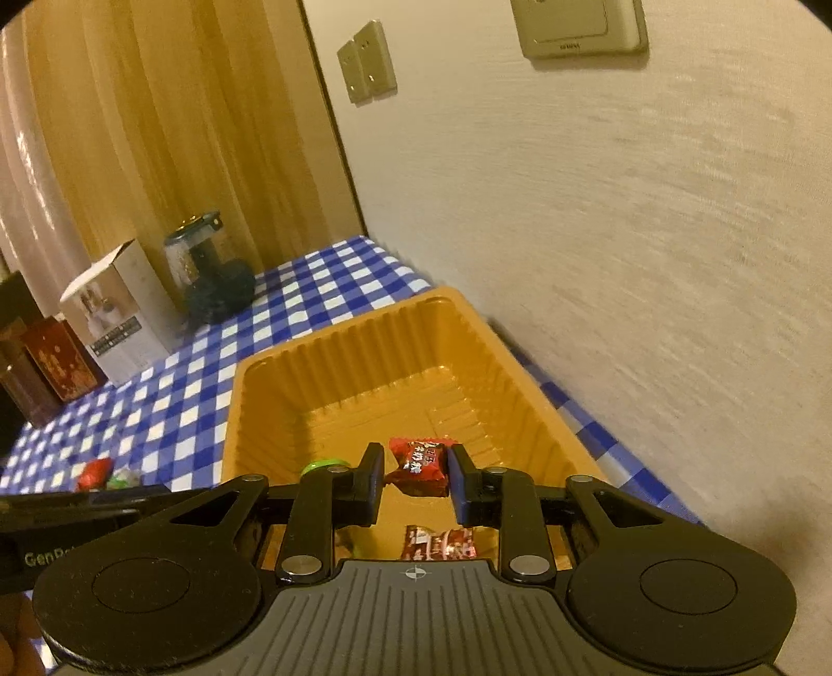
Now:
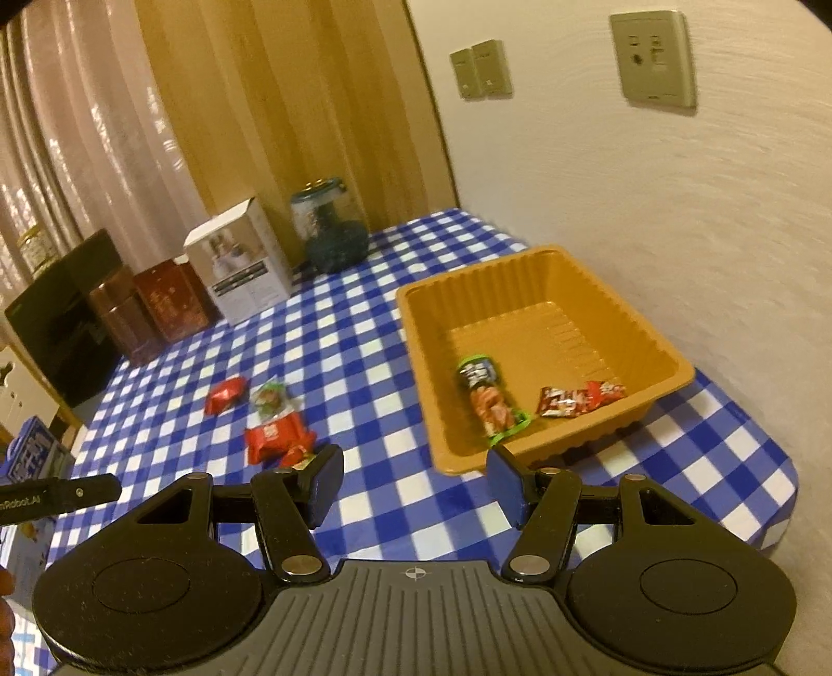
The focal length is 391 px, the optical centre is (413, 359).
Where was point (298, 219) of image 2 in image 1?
[171, 264]
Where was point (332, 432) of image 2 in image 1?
hidden
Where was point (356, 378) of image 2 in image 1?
[203, 472]
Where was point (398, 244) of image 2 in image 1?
[287, 285]
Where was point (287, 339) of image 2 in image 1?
[153, 412]
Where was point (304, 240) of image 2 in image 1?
[180, 287]
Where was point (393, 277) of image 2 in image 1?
[270, 330]
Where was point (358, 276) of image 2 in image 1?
[237, 328]
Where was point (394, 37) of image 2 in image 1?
[285, 41]
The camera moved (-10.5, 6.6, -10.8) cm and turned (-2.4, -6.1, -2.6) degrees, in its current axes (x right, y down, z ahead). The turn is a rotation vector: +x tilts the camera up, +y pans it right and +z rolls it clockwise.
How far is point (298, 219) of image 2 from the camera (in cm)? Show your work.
In image 1: (171, 264)
Lens distortion: too large to triangulate
Depth by eye: about 63.6 cm
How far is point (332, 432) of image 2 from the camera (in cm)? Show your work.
In image 1: hidden, so can't triangulate
Depth by eye: about 39.9 cm
